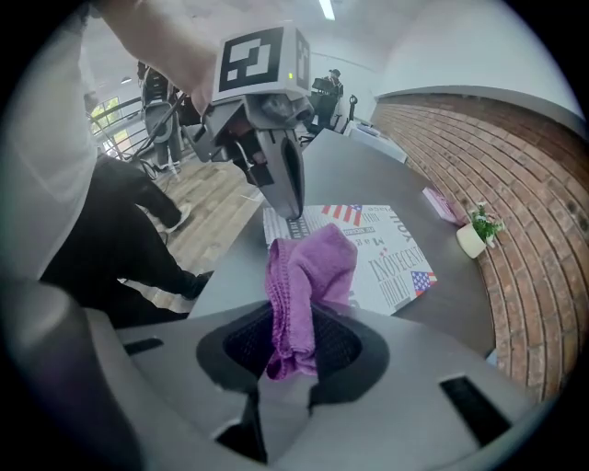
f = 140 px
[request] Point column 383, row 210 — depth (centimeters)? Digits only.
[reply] 24.1
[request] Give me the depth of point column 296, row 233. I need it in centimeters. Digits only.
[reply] 17.0
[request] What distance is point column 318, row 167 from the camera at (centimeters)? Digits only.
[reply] 35.5
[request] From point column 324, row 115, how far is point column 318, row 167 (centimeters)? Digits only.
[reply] 226.0
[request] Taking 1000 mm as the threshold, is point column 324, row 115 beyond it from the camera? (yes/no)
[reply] yes
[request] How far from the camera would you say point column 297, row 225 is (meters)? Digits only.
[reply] 0.178
